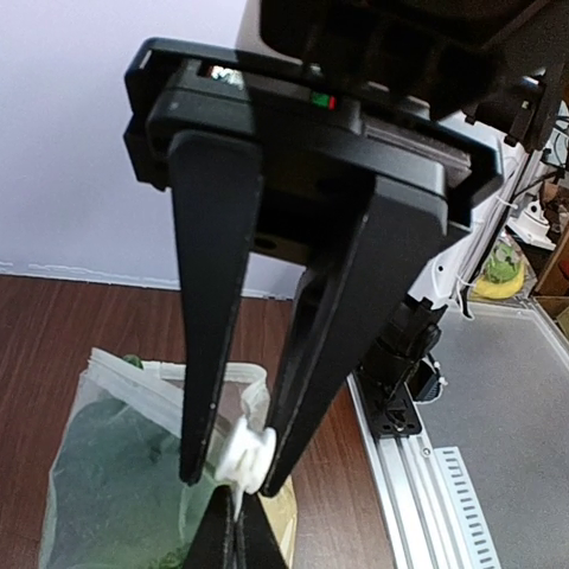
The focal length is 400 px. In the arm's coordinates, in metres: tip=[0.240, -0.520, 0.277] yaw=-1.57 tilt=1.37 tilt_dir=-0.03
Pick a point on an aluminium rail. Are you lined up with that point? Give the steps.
Aluminium rail: at (415, 504)
Spot straight below the gripper: (235, 503)
Gap right in the image ≈ 0.233 m
Gap up in the image ≈ 0.115 m
Image right, in the arm's axes = (cos(yaw), sin(yaw)) = (cos(-1.57), sin(-1.57)) = (0.001, -1.000)
Image up, in the arm's axes = (-sin(yaw), cos(yaw)) = (1.000, 0.001)
Move = gap right · image right + gap up · image up = 0.233 · (0.001, -1.000) + 0.115 · (1.000, 0.001) = (0.115, -0.233) m
Goal = tip + move = (0.240, -0.520) + (0.115, -0.233) = (0.355, -0.753) m
Length of the move = √(0.115² + (-0.233)²) = 0.260 m
Lined up (within 0.02 m)? 0.260 ≥ 0.02, so no
